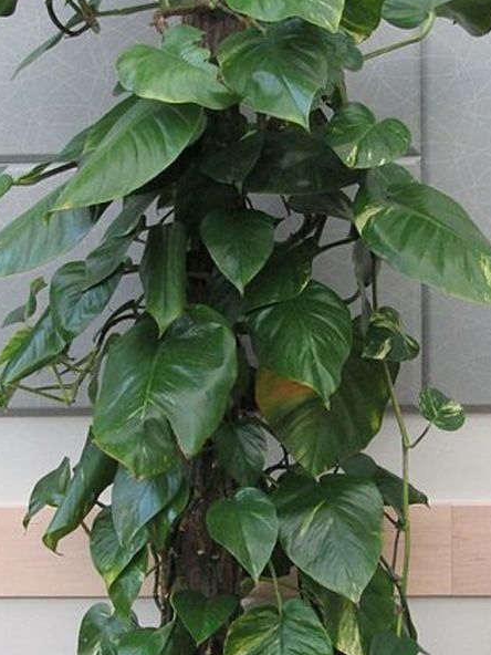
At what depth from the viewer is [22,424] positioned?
234 centimetres

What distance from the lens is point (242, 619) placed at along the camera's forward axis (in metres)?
1.81

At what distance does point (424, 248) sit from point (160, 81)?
37 centimetres

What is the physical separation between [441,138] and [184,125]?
2.37 ft

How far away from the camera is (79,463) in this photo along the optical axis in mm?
2046

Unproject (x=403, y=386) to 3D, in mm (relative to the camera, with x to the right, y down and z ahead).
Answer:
(255, 96, 2294)

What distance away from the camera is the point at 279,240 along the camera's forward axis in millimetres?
2229

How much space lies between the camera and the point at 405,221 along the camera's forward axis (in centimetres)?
176

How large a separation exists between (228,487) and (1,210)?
670 mm

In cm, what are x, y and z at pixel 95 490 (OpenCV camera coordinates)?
(-21, 23, 198)

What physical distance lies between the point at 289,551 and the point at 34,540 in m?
0.65

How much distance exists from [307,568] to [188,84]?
2.00ft

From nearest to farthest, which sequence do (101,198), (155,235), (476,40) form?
(101,198) < (155,235) < (476,40)

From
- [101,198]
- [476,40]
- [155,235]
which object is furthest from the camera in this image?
[476,40]

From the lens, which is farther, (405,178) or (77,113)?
(77,113)

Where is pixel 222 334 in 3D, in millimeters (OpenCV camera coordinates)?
(-28, 9, 1783)

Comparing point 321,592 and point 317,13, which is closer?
point 317,13

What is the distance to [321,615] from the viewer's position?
1.91 m

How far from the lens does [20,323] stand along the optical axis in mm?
2321

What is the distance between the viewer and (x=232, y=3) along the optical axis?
64.7 inches

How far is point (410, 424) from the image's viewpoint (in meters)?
2.31

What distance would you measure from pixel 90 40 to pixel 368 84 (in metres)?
0.46

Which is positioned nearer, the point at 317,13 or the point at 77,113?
the point at 317,13
